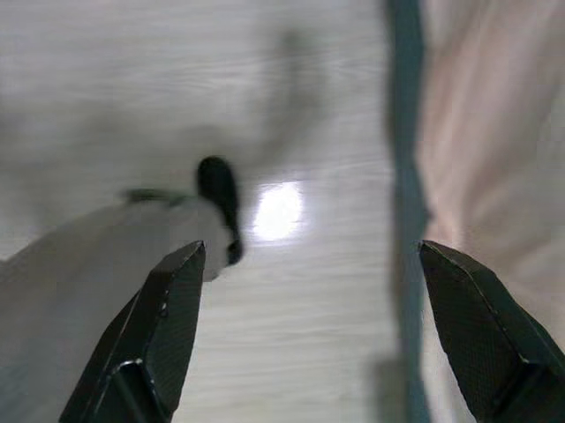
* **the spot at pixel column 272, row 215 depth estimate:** 0.673 m
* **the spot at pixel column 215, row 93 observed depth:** 0.632 m
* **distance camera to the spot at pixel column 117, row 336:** 0.071 m
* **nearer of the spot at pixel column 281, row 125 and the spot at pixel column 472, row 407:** the spot at pixel column 472, row 407
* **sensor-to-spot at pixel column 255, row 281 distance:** 0.708 m
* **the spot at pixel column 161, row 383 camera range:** 0.074 m
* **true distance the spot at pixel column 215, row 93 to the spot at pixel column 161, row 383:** 0.613 m
